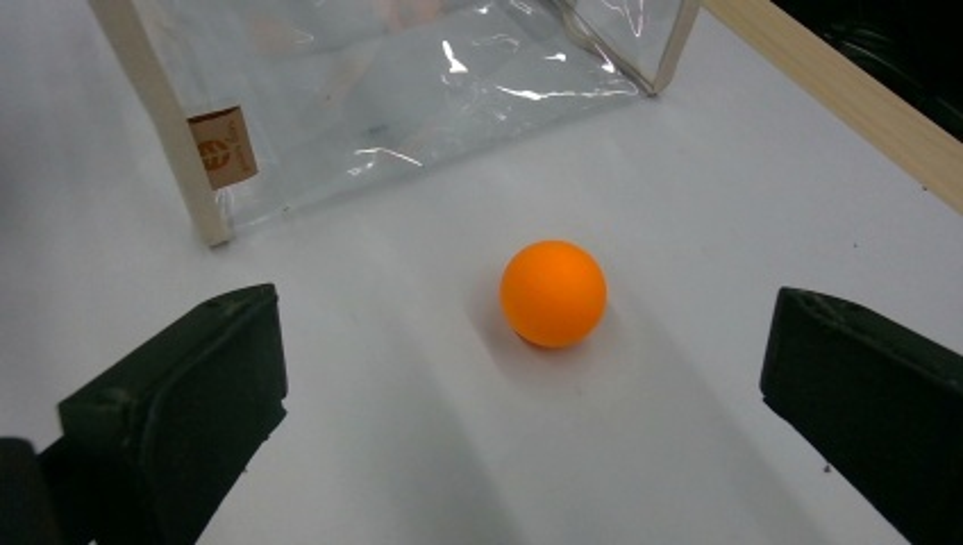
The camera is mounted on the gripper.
What's the depth of the ball in this frame?
Options: 17 cm | 37 cm
17 cm
What would you say the width of the ball is?
Options: 2 cm | 4 cm | 8 cm
4 cm
